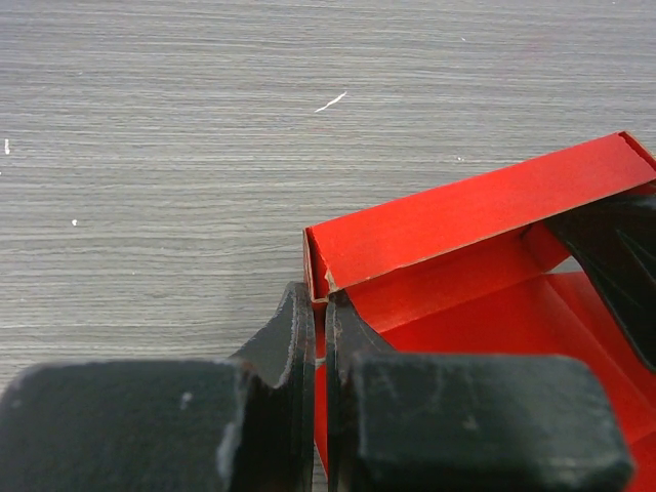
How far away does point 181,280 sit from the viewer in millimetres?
193

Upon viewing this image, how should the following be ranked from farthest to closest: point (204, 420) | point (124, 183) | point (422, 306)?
point (124, 183)
point (422, 306)
point (204, 420)

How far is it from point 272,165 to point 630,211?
0.541 feet

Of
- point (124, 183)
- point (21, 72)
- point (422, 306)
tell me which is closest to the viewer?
point (422, 306)

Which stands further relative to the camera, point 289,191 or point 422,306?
point 289,191

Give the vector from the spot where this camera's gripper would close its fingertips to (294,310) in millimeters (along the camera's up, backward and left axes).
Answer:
(1, 35, 6)

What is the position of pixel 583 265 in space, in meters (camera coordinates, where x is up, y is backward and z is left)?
(-0.007, -0.164, -0.105)

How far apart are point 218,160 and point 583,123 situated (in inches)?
8.90

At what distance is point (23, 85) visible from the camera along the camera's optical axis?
0.238 metres

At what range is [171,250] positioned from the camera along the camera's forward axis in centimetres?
20.0

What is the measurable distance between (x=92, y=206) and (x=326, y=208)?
0.398 feet

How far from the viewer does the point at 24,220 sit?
20.1 centimetres

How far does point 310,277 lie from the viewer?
136mm

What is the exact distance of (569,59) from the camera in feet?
0.903

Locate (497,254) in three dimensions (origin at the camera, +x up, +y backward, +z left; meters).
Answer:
(-0.003, -0.200, -0.084)

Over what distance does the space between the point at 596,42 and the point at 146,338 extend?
0.348 meters

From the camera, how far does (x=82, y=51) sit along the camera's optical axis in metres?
0.252

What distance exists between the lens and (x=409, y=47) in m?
0.270

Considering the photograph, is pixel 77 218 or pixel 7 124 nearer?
pixel 77 218

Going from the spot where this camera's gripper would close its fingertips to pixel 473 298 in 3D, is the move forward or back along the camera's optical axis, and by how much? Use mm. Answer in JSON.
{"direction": "forward", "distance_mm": 42}

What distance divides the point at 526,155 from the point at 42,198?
0.887 ft

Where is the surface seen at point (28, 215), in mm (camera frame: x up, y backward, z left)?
(17, -203, 153)

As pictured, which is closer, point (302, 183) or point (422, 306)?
point (422, 306)

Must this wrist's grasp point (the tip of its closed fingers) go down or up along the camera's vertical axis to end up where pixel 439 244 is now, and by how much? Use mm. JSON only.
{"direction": "up", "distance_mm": 19}

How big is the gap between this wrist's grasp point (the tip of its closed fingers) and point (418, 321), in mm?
61

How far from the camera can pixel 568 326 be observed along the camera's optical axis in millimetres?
186

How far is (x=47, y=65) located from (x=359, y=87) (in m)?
0.193
